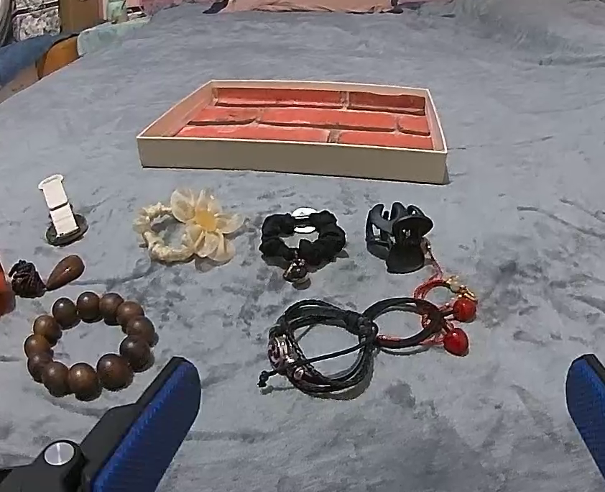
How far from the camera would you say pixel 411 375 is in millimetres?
248

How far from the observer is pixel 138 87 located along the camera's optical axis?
2.486 feet

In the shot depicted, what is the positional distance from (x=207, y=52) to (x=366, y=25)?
0.56 metres

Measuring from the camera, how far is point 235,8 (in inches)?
64.80

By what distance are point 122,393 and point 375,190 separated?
29.1 cm

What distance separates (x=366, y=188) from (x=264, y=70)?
1.651ft

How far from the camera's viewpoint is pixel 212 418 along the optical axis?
0.738ft

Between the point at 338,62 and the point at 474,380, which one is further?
the point at 338,62

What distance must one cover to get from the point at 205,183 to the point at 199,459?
289 mm

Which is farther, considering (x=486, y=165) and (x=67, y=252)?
(x=486, y=165)

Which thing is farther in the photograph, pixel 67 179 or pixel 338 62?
pixel 338 62

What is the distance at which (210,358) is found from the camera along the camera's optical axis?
264 mm

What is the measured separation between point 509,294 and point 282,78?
0.60 meters

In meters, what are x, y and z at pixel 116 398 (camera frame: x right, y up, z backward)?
(-0.110, -0.087, -0.232)

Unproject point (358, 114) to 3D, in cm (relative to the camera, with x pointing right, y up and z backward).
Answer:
(7.5, 18.1, -59.4)

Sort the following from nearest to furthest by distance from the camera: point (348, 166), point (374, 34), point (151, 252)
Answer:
point (151, 252) < point (348, 166) < point (374, 34)

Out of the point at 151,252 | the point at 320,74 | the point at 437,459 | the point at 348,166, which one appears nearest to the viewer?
the point at 437,459

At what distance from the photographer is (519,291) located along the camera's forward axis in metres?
0.30

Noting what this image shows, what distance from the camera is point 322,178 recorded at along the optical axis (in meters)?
0.44

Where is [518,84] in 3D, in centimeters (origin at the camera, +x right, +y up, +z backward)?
(40.6, 31.4, -74.3)

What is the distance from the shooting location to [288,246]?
350 mm

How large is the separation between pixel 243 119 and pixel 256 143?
0.561 ft

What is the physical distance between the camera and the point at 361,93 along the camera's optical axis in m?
0.62
